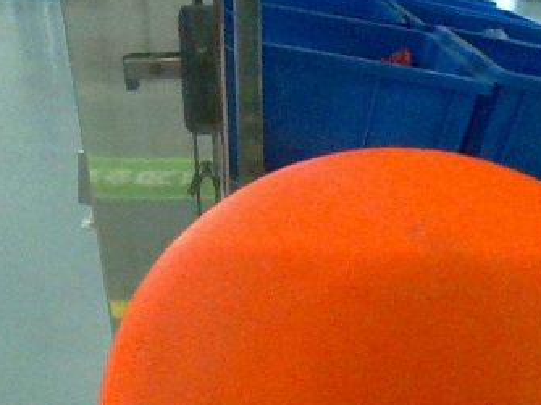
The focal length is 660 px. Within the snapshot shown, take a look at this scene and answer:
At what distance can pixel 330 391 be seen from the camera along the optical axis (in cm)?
6.6

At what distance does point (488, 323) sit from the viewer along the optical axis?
2.76 inches

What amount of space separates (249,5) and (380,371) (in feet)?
1.83

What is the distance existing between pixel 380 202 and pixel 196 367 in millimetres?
31

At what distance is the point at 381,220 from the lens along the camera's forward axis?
80 millimetres

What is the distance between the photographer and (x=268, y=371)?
6.8cm

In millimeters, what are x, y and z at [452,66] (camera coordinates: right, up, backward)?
(263, 195, -966)

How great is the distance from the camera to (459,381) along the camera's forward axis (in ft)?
0.22

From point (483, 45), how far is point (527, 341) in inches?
46.07

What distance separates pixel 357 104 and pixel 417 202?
0.77m

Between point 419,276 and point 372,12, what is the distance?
1528mm

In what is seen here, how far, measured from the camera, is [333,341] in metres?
0.07

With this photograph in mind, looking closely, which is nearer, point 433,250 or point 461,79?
point 433,250

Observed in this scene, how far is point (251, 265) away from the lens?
7.7 cm

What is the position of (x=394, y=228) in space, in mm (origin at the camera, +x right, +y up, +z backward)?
(15, -3, -79)

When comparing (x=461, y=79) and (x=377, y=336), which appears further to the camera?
(x=461, y=79)

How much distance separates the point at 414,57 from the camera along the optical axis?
1.12 meters

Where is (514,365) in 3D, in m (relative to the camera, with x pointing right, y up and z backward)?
(0.026, -0.017, -0.067)

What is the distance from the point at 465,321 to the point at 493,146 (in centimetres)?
85.4

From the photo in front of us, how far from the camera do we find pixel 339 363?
68mm
